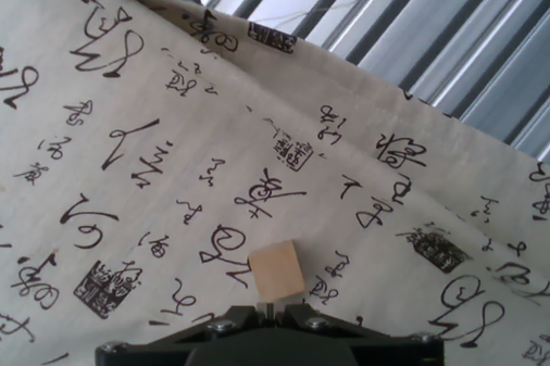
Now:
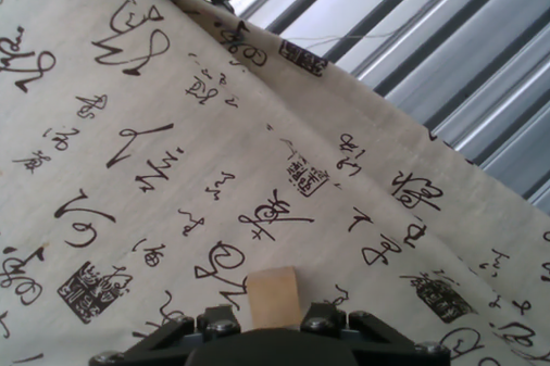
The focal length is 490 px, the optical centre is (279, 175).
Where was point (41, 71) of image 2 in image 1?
[27, 86]
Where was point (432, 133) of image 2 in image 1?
[407, 92]
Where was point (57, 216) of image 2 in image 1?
[62, 222]
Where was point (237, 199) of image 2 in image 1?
[230, 182]
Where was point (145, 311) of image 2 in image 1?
[158, 299]
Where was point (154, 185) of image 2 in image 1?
[150, 180]
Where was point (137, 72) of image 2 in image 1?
[117, 74]
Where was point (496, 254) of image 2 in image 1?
[485, 201]
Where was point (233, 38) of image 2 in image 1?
[202, 28]
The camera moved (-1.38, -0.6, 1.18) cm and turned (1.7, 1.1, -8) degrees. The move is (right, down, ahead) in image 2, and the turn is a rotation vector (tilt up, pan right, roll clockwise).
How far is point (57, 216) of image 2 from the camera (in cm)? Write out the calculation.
Same point in image 1: (62, 222)
Lens distortion: small
Without the rotation = (62, 222) rotated by (-1.7, -1.1, 8) degrees = (45, 205)
Parallax in x = 45 - 57 = -12 px
Pixels from centre = 45 - 279 = -234 px
Depth = (focal length * move right - pixels from centre * move ahead) / parallax = (490 * (-1.38) - (-234) * 1.18) / (-12) = (-676.2 - (-276.12)) / (-12) = -400.08 / (-12) = 33.3 cm
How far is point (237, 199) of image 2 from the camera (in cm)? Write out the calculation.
Same point in image 1: (230, 182)
Lens distortion: small
Without the rotation = (230, 182) rotated by (-1.7, -1.1, 8) degrees = (219, 189)
Parallax in x = 219 - 237 = -18 px
Pixels from centre = 219 - 279 = -60 px
Depth = (focal length * move right - pixels from centre * move ahead) / parallax = (490 * (-1.38) - (-60) * 1.18) / (-18) = (-676.2 - (-70.8)) / (-18) = -605.4 / (-18) = 33.6 cm
